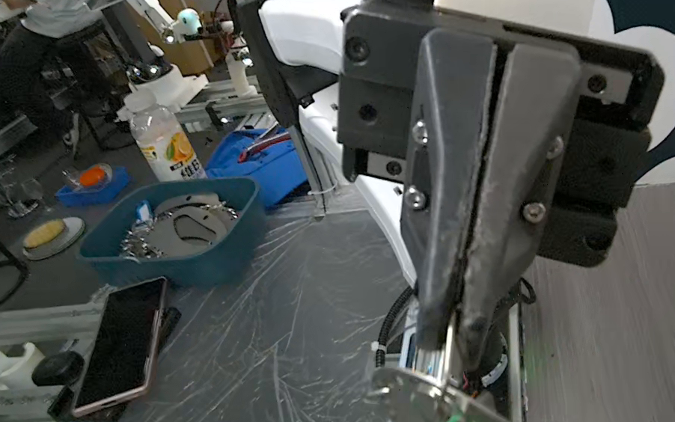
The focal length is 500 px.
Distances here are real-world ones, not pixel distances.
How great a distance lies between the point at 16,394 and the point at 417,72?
69.6 centimetres

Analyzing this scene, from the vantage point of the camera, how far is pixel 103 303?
73.7 centimetres

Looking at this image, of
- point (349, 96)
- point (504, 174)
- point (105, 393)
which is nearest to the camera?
point (504, 174)

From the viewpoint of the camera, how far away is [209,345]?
663mm

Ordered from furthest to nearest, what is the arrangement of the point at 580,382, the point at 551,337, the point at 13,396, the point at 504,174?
the point at 13,396, the point at 551,337, the point at 580,382, the point at 504,174

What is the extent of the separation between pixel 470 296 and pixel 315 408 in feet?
1.58

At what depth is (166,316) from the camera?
2.325 ft

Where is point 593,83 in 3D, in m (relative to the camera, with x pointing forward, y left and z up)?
(0.139, -0.078, 0.036)

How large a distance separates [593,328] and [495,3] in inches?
17.46

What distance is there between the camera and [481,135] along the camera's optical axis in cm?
11.2

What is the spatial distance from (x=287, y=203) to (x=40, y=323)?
0.34m

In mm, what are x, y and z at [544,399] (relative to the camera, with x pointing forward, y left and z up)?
(458, -196, -167)

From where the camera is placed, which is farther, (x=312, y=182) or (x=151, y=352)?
(x=312, y=182)

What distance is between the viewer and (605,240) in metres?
0.16

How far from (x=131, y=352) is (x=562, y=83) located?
641mm

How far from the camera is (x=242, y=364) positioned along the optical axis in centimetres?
62.3

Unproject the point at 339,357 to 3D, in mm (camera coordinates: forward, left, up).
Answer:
(580, -9, -148)

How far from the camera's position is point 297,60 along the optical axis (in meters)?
0.47

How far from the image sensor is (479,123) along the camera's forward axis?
0.375 feet

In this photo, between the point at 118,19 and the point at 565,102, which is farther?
the point at 118,19

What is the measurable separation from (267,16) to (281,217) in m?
0.40

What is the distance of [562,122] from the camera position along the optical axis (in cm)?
11.6

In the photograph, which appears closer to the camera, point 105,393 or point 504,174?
point 504,174
